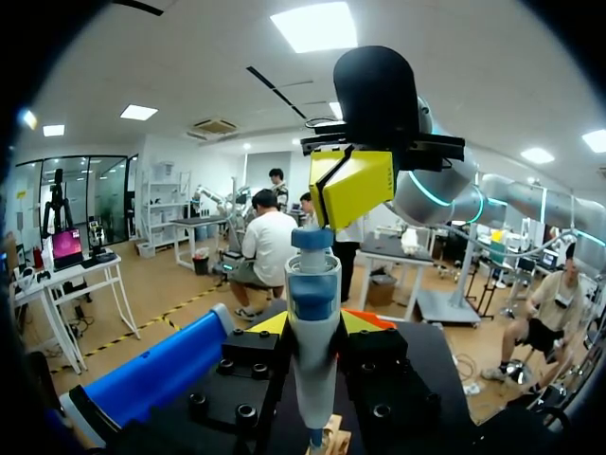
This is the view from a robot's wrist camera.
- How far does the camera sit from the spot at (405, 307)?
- 2.21 m
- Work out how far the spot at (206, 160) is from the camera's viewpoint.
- 4.80 m
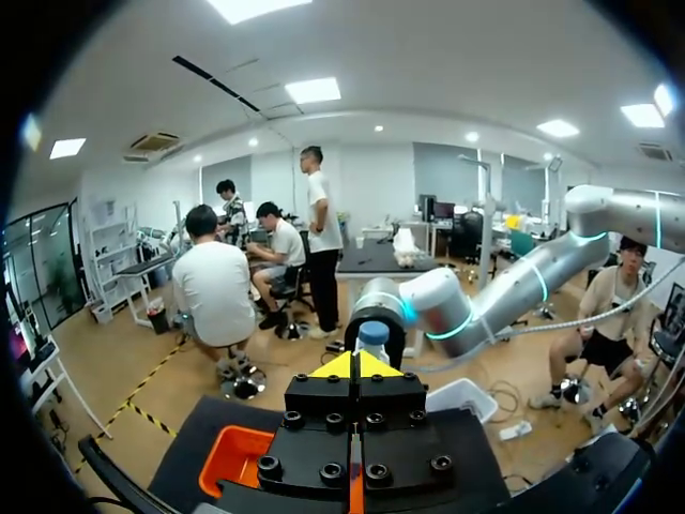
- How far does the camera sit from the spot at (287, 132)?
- 3.39 m
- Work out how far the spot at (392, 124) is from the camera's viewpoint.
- 3.26 m
